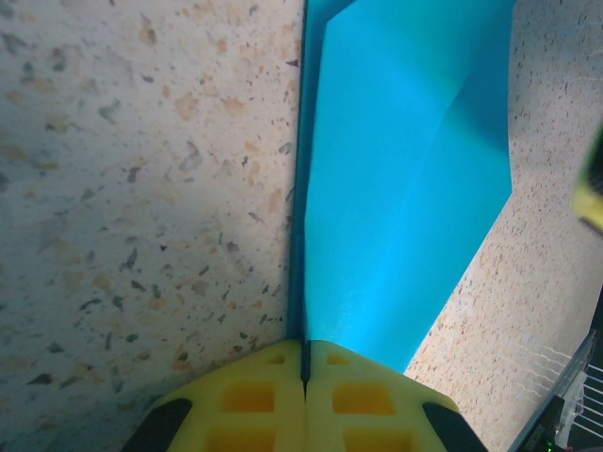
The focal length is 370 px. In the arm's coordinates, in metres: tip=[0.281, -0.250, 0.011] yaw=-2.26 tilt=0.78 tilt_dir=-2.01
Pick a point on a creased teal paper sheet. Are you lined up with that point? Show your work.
Creased teal paper sheet: pixel (409, 190)
Going straight down, the gripper lands at: (298, 354)
Error right in the image ≈ 0.046 m
Error up in the image ≈ 0.038 m
Image right, in the arm's axes = (cos(yaw), sin(yaw)) = (cos(-2.26), sin(-2.26)) = (-0.636, -0.772)
Image up, in the arm's axes = (-sin(yaw), cos(yaw)) = (0.772, -0.636)
Move = error right · image right + error up · image up = 0.046 · (-0.636, -0.772) + 0.038 · (0.772, -0.636) = (0.000, -0.060) m
Target = tip + move = (0.281, -0.250) + (0.000, -0.060) = (0.281, -0.310) m
Length of the move = √(0.000² + (-0.060)²) = 0.060 m
Lined up (within 0.02 m)? 0.060 ≥ 0.02, so no
